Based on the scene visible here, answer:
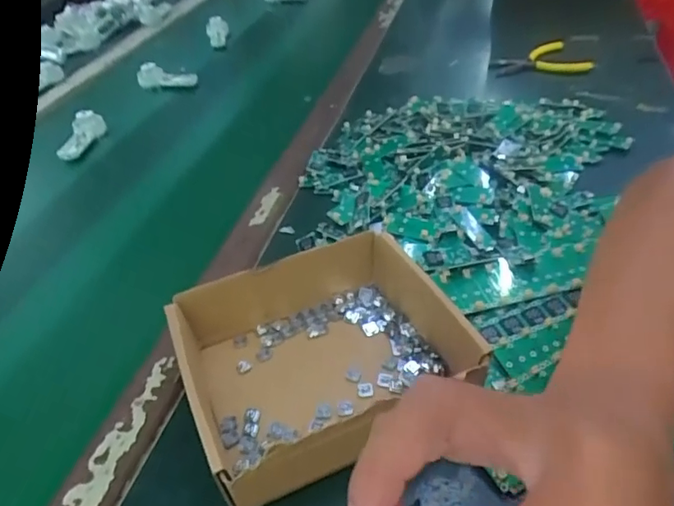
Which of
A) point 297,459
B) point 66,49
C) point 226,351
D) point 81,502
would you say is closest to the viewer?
point 297,459

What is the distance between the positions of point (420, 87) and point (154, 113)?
38.4 cm

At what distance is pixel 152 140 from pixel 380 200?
431 millimetres

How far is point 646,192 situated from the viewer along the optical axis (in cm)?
35.9

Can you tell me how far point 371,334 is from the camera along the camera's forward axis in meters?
0.391

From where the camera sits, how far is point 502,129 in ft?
1.910

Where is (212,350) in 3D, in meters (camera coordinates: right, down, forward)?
(-0.089, 0.070, 0.385)

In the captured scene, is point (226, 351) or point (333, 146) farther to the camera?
point (333, 146)

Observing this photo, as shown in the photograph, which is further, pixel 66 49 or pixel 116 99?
pixel 66 49

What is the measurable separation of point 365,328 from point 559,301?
0.143m

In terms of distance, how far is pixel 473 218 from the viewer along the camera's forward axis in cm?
47.0

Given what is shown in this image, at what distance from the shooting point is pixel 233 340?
1.288 ft

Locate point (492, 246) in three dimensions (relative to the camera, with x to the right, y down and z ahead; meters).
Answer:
(0.130, -0.006, 0.450)

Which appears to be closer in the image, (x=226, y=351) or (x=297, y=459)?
(x=297, y=459)

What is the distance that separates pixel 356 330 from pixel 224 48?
0.679 meters

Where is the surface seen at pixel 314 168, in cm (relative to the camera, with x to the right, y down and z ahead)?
(-2.4, -8.8, 56.1)

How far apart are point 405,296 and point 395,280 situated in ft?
0.048

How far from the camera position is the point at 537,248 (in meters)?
0.439

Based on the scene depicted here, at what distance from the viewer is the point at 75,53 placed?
922 mm

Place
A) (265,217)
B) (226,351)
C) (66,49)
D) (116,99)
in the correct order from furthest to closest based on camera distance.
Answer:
(66,49) > (116,99) > (265,217) > (226,351)

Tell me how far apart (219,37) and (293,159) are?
455 mm

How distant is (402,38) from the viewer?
84.2 centimetres

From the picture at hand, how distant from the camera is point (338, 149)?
586 mm
